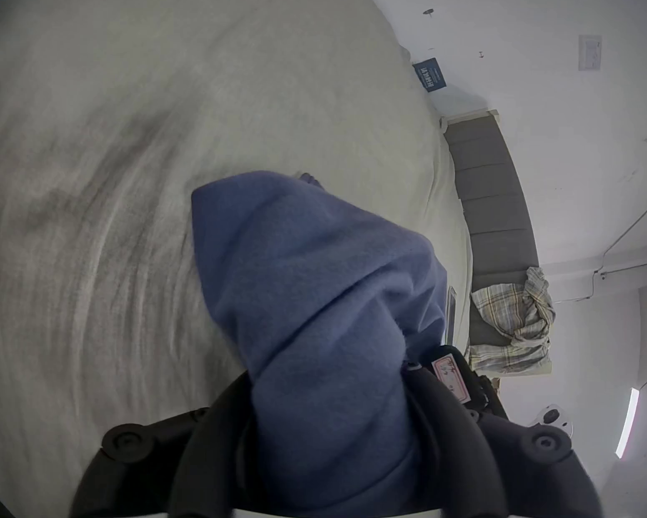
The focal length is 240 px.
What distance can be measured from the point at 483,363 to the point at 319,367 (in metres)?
0.817

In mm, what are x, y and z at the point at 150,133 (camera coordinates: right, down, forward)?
(-68, -47, 68)

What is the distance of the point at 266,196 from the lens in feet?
0.308

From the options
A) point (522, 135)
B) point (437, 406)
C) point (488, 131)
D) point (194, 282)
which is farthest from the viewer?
point (522, 135)

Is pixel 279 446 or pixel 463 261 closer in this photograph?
pixel 279 446

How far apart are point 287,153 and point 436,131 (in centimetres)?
76.0

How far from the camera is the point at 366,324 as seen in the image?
0.084 meters

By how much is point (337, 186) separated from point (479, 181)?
942 mm

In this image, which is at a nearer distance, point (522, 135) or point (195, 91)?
point (195, 91)

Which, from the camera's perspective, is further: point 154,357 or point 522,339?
point 522,339

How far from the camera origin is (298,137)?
13.7 cm

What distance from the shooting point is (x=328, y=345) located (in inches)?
2.97

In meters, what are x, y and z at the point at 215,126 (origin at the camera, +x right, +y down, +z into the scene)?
(-0.050, -0.060, 0.091)

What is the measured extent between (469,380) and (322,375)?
5.24 inches

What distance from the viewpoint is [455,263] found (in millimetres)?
598

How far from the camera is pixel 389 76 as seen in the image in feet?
1.093

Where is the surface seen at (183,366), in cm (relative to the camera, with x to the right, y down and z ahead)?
(-5.5, 4.3, 7.8)

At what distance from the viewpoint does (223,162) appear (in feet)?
0.315

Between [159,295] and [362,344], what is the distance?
7.6 cm

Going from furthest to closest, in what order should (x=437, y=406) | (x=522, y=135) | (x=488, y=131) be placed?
(x=522, y=135), (x=488, y=131), (x=437, y=406)

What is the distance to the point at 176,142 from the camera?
7.7 cm

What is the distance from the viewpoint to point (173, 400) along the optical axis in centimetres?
7.1

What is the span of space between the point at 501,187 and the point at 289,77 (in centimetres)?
97.5
